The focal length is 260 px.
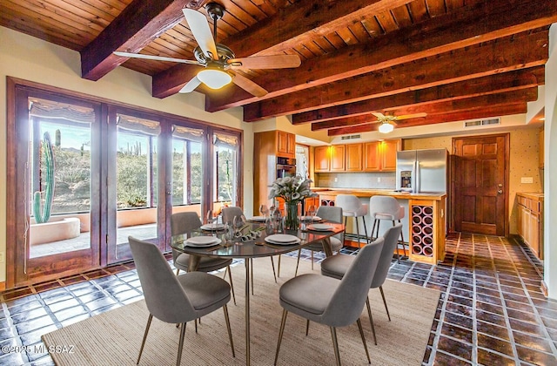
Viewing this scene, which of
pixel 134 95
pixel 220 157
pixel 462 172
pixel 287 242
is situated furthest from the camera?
pixel 462 172

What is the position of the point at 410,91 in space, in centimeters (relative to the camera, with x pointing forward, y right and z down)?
(407, 207, -143)

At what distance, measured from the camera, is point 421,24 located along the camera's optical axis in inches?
93.9

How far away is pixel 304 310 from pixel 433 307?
1.62 meters

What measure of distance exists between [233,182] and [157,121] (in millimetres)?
1800

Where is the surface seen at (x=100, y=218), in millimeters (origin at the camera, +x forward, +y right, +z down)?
(3344, -2295, 454)

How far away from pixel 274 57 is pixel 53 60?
267 centimetres

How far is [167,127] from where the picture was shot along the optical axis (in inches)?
159

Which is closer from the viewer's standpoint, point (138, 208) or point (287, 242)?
point (287, 242)

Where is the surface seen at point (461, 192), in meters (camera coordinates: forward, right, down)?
(5.82, 4.11, 0.21)

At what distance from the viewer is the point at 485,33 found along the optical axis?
2.13m

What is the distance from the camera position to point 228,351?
5.86 ft

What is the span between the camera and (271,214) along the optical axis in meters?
2.41

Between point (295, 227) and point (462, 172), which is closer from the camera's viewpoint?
point (295, 227)

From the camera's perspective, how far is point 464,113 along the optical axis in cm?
509

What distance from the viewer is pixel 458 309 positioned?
2.38 metres

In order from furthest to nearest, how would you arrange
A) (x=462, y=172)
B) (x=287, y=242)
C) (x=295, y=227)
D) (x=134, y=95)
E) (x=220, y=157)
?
(x=462, y=172), (x=220, y=157), (x=134, y=95), (x=295, y=227), (x=287, y=242)

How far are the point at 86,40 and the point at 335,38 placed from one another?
2727 mm

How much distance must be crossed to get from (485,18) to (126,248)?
4.67 metres

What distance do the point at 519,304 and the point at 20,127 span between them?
17.5 feet

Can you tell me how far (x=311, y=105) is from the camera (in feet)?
13.7

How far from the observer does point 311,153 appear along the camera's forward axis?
24.8 feet

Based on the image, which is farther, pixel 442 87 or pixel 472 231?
pixel 472 231
